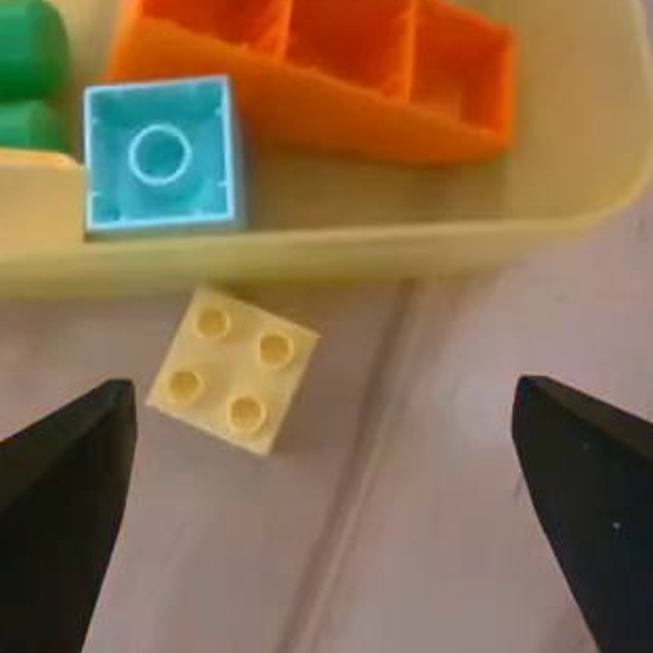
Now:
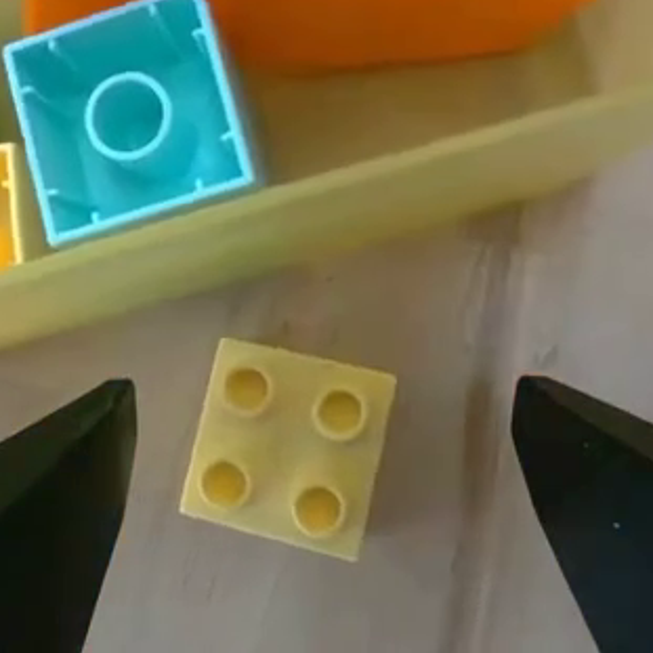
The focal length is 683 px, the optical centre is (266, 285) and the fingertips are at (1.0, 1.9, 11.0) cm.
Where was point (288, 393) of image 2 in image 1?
[239, 330]
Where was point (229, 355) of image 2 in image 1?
[202, 298]
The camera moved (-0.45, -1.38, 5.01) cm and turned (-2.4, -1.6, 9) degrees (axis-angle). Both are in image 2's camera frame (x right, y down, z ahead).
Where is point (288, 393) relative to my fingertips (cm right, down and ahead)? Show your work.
In image 1: (239, 330)
Lens distortion: small
With the camera's turn undone = (239, 330) rotated by (2.4, 1.6, -9) degrees = (263, 304)
Shift in y = 304 - 393 = -89 px
Pixels from centre = 304 - 285 = 19 px
Depth = (focal length * move down - pixels from centre * move ahead) / shift = (683 * (-1.38) - 19 * 5.01) / (-89) = (-942.54 - 95.19) / (-89) = -1037.73 / (-89) = 11.7 cm
Right of the camera = (x - centre x) * depth / focal length = (288 - 266) * 11.7 / 683 = 0.4 cm
Down from the camera = (y - centre y) * depth / focal length = (393 - 285) * 11.7 / 683 = 1.9 cm
Offset = (right, down, depth) - fingertips = (0.4, 1.9, 11.7) - (1.0, 1.9, 11.0) = (-0.6, 0.0, 0.7) cm
Is that point where the fingertips would close? maybe
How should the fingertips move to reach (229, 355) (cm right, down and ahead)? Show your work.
In image 1: (202, 298)
Lens distortion: small
With the camera's turn undone = (202, 298) rotated by (2.4, 1.6, -9) degrees = (222, 278)
Shift in y = 278 - 355 = -77 px
Pixels from centre = 278 - 285 = -7 px
Depth = (focal length * move down - pixels from centre * move ahead) / shift = (683 * (-1.38) - (-7) * 5.01) / (-77) = (-942.54 - (-35.07)) / (-77) = -907.47 / (-77) = 11.8 cm
Right of the camera = (x - centre x) * depth / focal length = (229 - 266) * 11.8 / 683 = -0.6 cm
Down from the camera = (y - centre y) * depth / focal length = (355 - 285) * 11.8 / 683 = 1.2 cm
Offset = (right, down, depth) - fingertips = (-0.6, 1.2, 11.8) - (1.0, 1.9, 11.0) = (-1.6, -0.7, 0.8) cm
Is that point where the fingertips would close? maybe
